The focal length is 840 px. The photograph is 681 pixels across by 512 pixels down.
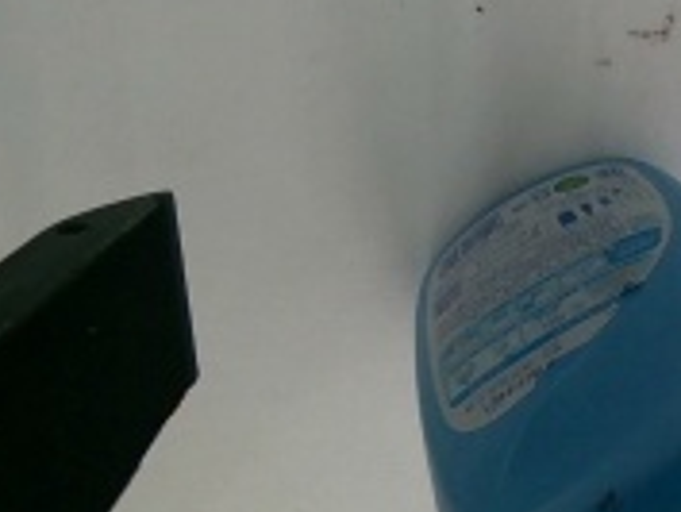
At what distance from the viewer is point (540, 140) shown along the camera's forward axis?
0.251m

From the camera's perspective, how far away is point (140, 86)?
0.258m

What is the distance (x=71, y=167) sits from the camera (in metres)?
0.268

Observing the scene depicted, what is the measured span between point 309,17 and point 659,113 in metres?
0.110

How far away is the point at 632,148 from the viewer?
249mm

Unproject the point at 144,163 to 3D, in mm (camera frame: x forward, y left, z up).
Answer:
(266, 57, 28)

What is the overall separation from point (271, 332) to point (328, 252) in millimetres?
33

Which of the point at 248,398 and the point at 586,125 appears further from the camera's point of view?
the point at 248,398

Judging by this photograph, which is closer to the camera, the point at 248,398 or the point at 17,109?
the point at 17,109

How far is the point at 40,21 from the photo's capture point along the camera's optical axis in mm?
254

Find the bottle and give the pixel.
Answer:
[663, 444]

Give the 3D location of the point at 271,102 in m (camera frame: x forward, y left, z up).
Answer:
(0.256, 0.020, 0.046)

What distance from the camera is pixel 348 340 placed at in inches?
11.01

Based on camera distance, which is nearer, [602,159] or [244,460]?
[602,159]

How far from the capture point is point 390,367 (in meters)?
0.282

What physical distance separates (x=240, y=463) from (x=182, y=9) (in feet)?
0.487

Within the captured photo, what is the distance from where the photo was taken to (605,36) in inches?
9.39

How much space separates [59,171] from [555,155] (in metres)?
0.149
